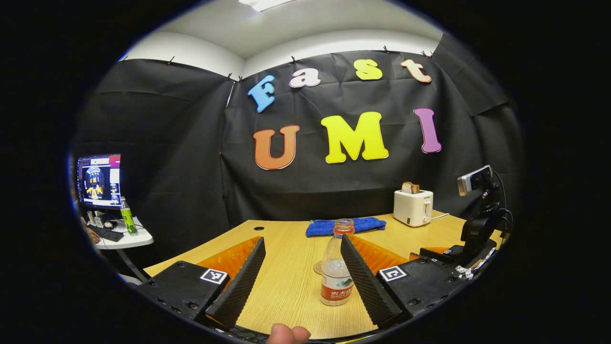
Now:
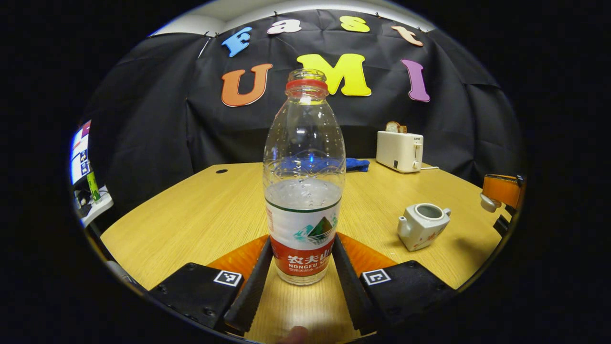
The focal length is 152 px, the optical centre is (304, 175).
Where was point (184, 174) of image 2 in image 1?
[220, 224]
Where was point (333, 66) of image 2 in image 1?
[354, 128]
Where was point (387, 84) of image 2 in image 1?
[402, 142]
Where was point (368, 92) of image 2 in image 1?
[386, 154]
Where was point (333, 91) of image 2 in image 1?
[355, 157]
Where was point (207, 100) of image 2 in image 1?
[241, 158]
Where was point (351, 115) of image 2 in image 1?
[371, 179]
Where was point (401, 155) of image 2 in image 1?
[413, 213]
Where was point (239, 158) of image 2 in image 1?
[272, 215]
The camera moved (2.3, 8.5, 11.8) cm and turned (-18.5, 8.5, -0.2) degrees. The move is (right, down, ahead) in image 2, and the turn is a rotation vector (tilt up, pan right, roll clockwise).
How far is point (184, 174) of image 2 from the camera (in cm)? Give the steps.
Same point in image 1: (220, 224)
Lens distortion: too large to triangulate
Estimated depth ≈ 68.5 cm
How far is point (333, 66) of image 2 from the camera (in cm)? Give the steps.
Same point in image 1: (354, 128)
Lens distortion: too large to triangulate
Estimated depth ≈ 55.5 cm
